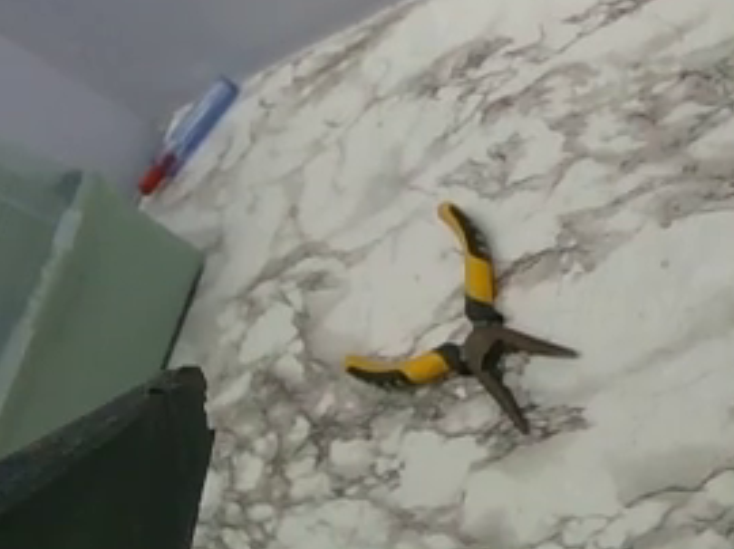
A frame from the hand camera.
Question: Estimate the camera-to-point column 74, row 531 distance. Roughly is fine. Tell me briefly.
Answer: I'd estimate 12 centimeters.

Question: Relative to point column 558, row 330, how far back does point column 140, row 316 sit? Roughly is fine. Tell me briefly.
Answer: Approximately 27 centimeters.

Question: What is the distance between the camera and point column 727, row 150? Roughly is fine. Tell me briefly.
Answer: The depth is 48 centimeters.

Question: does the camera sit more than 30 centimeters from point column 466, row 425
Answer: yep

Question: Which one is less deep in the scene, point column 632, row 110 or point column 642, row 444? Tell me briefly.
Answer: Going with point column 642, row 444.

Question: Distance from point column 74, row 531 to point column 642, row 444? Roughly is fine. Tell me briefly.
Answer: About 37 centimeters apart.

